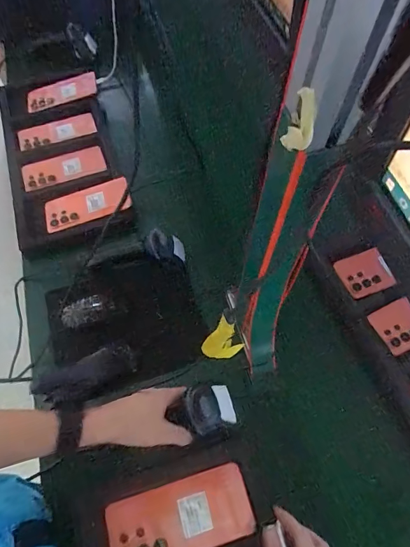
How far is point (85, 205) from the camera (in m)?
0.707
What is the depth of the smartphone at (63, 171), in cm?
76.2
